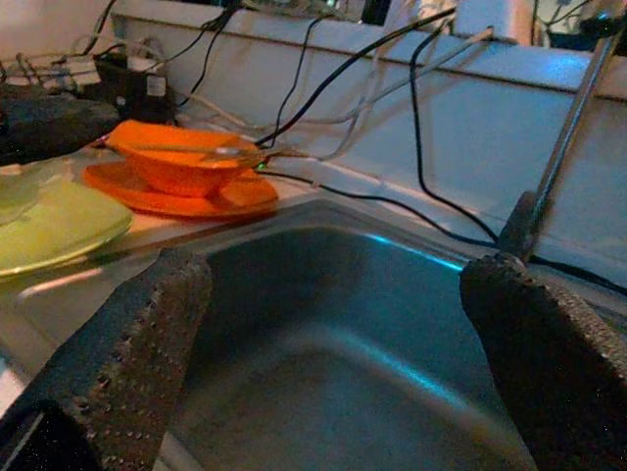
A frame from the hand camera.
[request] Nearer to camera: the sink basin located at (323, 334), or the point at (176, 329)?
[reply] That's the point at (176, 329).
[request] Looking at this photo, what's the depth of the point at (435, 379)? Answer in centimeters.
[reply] About 46.1 cm.
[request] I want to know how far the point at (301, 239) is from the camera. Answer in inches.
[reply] Estimated at 18.2 in.
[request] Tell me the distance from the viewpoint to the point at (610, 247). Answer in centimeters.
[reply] It's 42.6 cm away.
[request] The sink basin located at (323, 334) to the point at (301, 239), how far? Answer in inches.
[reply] Somewhere around 5.2 in.
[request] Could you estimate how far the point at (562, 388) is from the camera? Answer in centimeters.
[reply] 6.9 cm, roughly.
